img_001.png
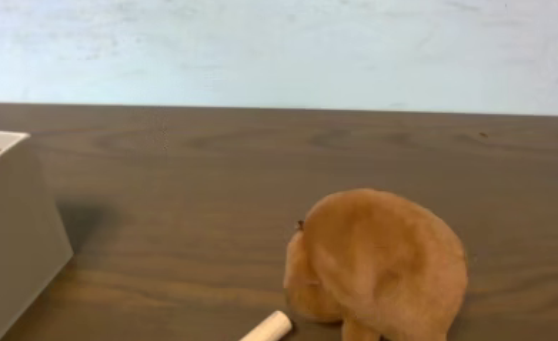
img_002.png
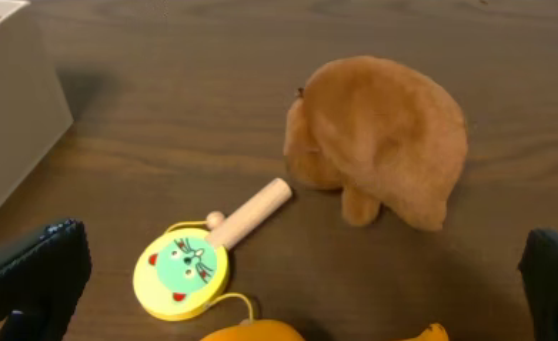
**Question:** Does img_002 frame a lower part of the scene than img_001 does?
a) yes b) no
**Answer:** a)

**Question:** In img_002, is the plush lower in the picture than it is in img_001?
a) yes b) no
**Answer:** b)

